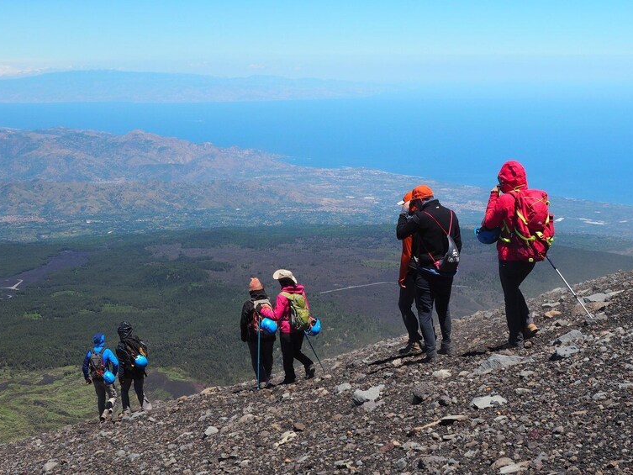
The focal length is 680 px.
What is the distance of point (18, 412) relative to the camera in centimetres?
3741

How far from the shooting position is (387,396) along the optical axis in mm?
10312

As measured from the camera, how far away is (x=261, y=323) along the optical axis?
13.2 m

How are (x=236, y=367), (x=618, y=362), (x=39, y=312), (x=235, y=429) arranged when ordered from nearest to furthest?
(x=618, y=362) < (x=235, y=429) < (x=236, y=367) < (x=39, y=312)

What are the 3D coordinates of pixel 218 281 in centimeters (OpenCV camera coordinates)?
(-1153, 517, 7981)

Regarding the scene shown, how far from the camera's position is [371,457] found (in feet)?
26.6

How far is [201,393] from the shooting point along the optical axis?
1628cm

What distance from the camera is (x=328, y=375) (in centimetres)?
1341

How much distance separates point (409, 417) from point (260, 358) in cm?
536

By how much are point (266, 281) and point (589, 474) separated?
225 ft

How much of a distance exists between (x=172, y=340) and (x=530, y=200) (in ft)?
159

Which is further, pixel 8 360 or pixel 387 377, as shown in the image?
pixel 8 360

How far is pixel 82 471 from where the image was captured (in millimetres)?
11187

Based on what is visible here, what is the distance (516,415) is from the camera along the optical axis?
8078 millimetres

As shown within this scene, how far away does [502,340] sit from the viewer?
1340 centimetres

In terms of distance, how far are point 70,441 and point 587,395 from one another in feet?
33.4

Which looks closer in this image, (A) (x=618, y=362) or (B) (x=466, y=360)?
(A) (x=618, y=362)

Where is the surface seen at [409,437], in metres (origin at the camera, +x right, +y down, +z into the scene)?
(1.16, 2.48, 8.36)

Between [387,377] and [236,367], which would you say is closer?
[387,377]

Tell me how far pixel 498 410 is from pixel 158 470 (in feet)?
16.7

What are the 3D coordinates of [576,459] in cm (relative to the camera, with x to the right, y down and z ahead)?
(257, 220, 668)

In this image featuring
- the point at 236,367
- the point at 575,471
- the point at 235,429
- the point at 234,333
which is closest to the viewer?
the point at 575,471

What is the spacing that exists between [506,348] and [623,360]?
2.82 m
